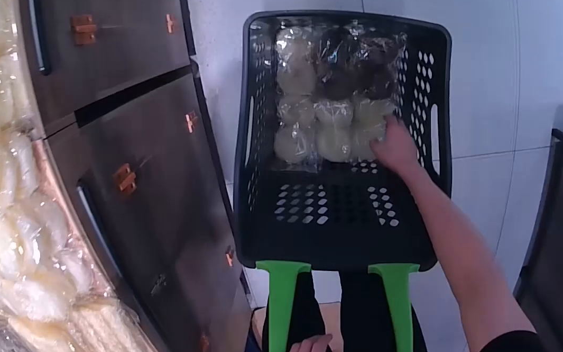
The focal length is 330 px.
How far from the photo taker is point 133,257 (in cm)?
54.4

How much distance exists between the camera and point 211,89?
110.1 centimetres

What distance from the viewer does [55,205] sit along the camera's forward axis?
37.6cm

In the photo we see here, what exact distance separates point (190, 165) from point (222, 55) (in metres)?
0.403

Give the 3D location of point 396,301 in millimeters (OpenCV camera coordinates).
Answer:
(194, 216, 504)

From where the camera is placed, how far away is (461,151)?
1.147 meters

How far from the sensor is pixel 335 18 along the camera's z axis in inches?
28.02

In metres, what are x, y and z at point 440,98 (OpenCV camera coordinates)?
(0.297, -0.145, 0.543)

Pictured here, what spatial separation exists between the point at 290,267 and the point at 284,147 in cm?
38.6

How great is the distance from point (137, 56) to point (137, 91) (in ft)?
0.258

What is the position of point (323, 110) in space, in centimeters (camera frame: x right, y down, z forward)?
(11.0, -17.1, 83.6)

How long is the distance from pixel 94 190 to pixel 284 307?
0.368m

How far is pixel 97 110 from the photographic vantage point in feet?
1.635

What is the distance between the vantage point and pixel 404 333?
451mm

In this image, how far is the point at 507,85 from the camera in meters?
0.973

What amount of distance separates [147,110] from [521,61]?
1244 millimetres

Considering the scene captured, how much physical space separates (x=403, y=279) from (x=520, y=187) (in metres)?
0.993

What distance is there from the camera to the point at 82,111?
0.450 m
